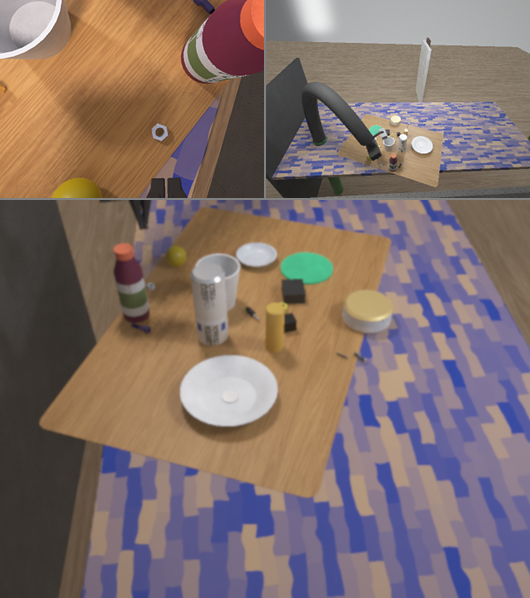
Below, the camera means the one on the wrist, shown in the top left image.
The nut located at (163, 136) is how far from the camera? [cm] 24 centimeters
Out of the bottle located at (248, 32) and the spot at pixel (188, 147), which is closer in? the bottle located at (248, 32)
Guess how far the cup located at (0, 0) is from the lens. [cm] 23 centimeters
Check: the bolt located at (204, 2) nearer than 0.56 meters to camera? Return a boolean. true
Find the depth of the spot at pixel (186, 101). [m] 0.25 meters
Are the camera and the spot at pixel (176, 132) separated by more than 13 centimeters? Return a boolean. true
